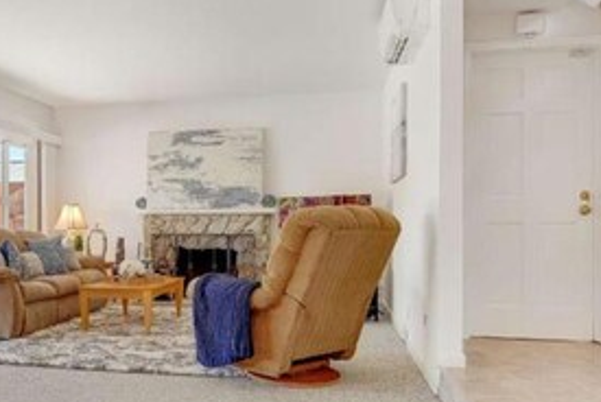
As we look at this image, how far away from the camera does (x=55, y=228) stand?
276 inches

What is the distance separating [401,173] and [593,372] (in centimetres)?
205

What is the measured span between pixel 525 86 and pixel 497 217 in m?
0.95

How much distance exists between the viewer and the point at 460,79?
3.47 meters

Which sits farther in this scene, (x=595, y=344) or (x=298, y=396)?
(x=595, y=344)

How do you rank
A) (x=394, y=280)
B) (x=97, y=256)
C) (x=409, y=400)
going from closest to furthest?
(x=409, y=400) < (x=394, y=280) < (x=97, y=256)

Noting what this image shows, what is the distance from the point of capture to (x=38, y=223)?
7.15m

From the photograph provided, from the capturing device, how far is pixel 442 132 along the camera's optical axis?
346 centimetres

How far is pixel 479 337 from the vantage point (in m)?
4.64

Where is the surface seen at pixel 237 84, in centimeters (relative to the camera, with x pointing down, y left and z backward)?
(-126, 74, -679)

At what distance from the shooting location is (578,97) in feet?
15.7

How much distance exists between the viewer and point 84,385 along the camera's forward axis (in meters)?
3.30

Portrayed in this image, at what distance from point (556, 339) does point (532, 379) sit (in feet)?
4.68

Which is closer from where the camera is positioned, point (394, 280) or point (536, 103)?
point (536, 103)

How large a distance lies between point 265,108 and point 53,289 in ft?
11.3

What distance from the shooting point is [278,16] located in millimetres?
4732

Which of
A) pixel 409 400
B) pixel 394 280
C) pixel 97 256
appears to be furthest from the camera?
pixel 97 256

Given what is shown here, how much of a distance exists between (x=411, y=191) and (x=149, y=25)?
7.68 ft

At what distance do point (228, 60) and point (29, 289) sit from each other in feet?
9.10

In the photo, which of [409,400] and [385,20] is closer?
[409,400]

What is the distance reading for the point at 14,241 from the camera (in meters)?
5.38

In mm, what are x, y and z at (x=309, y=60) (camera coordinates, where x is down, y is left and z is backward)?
(-1306, -26, -5994)

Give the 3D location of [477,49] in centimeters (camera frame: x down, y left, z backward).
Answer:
(-105, -117, -471)
